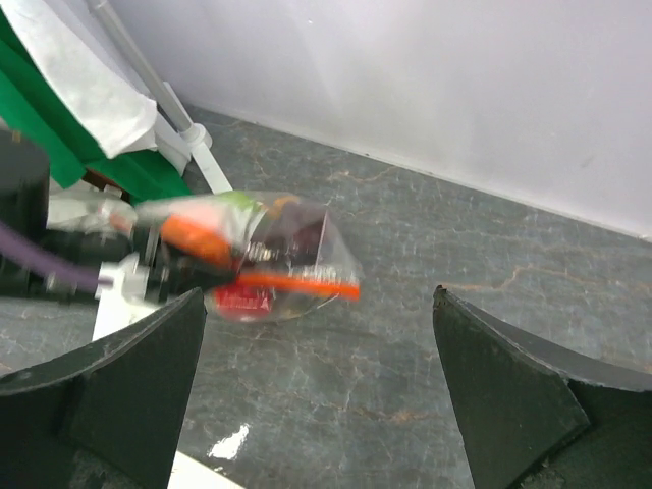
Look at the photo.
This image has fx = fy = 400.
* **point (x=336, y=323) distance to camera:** 20 in
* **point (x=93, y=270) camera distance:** 11 in
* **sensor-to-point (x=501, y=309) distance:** 19 in
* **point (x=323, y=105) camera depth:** 25 in
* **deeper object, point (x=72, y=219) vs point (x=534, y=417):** Point (x=72, y=219)
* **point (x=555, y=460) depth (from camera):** 3 in
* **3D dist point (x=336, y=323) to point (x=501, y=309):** 8 in
